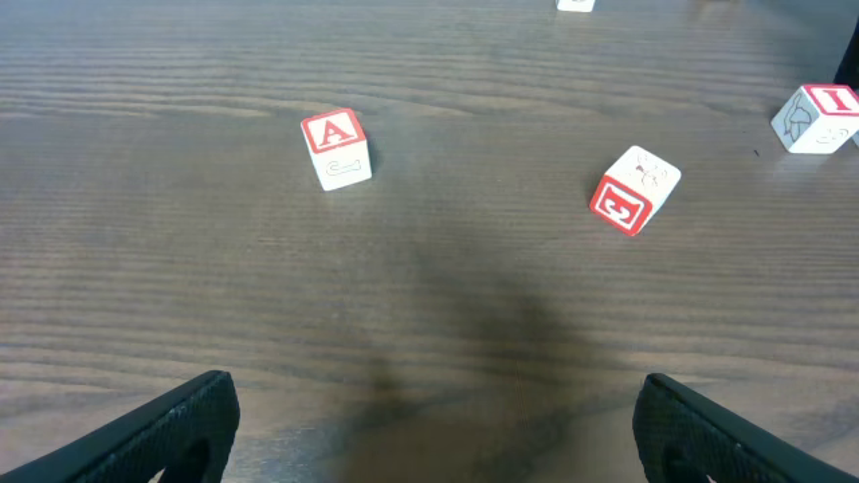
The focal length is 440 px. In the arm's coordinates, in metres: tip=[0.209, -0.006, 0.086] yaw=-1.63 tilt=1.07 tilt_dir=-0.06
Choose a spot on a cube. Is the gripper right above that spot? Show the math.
Cube: pixel (639, 180)
Where the gripper would land: (426, 464)
Offset right in the picture ≈ 0.107 m
Offset up in the picture ≈ 0.127 m
Picture right, in the arm's axes = (cos(yaw), sin(yaw)) = (cos(-1.63), sin(-1.63)) = (-0.059, -0.998)
Picture up, in the arm's axes = (-sin(yaw), cos(yaw)) = (0.998, -0.059)
Move = offset right × picture right + offset up × picture up = 0.107 × (-0.059, -0.998) + 0.127 × (0.998, -0.059) = (0.120, -0.114) m
Target = tip + move = (0.209, -0.006) + (0.120, -0.114) = (0.329, -0.120) m
Distance to move = √(0.120² + (-0.114)²) = 0.166 m
Lined up (within 0.02 m)? 0.166 ≥ 0.02, so no
